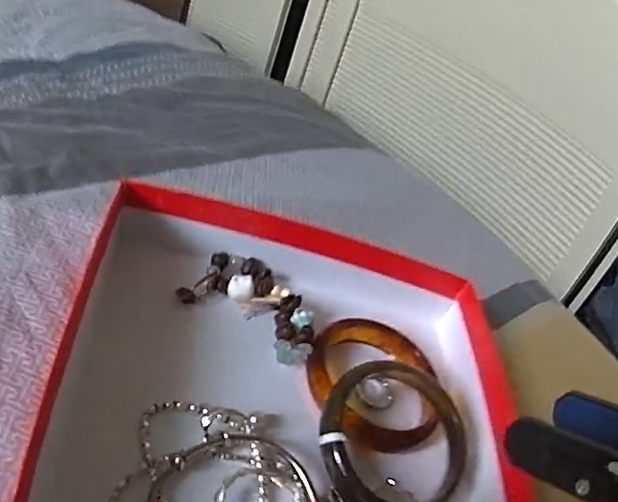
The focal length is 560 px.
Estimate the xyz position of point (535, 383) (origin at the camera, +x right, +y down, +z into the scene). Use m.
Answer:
(0.150, 0.075, 0.331)

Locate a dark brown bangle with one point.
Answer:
[445,480]

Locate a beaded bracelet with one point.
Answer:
(251, 296)

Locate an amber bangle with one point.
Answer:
(376, 339)

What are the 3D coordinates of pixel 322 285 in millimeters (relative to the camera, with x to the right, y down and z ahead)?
(7, 19, 312)

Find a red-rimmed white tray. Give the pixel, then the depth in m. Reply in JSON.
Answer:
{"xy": [495, 381], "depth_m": 0.267}

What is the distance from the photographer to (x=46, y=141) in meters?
0.343

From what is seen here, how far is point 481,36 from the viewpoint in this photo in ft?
3.418

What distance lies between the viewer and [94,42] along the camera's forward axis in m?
0.559

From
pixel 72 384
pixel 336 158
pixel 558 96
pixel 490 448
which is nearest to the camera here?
pixel 72 384

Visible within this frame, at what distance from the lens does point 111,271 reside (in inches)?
10.05

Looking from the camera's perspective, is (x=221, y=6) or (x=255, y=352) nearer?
(x=255, y=352)

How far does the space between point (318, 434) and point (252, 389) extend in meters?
0.036

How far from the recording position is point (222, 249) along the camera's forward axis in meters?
0.294

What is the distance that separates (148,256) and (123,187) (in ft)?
0.126

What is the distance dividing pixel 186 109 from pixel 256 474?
13.42 inches

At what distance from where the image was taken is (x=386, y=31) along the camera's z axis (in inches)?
47.30

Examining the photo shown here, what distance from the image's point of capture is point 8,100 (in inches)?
15.43

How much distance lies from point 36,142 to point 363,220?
0.758 ft

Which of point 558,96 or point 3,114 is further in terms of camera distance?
point 558,96

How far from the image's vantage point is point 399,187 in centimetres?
47.7
